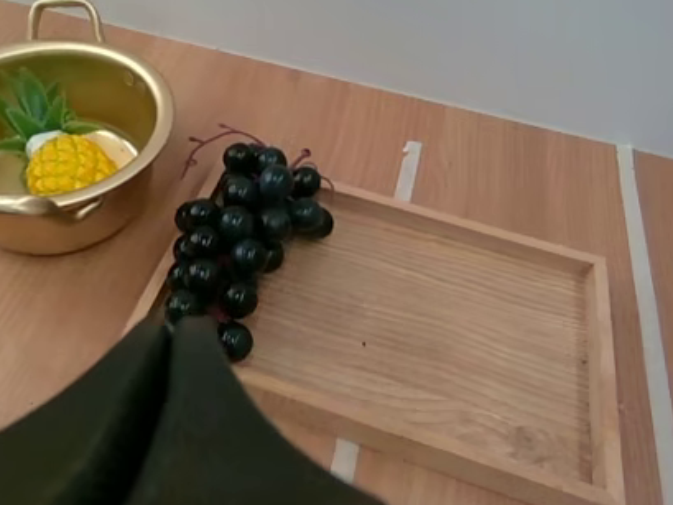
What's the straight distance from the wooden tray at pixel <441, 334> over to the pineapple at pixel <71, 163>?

25 cm.

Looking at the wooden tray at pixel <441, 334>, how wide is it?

20 cm.

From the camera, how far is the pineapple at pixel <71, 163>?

39 cm.

